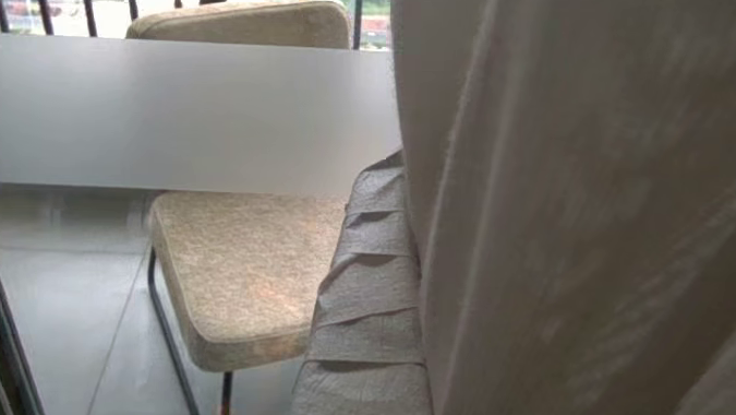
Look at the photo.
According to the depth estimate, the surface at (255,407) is 1.60 metres from the camera.
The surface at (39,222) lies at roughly 2.00 metres from the camera.
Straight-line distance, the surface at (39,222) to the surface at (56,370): 0.54 metres.
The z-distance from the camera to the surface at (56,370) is 1.63 metres.
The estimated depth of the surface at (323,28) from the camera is 1.58 metres.
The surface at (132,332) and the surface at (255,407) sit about 0.39 metres from each other.
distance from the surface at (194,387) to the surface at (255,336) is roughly 0.46 metres
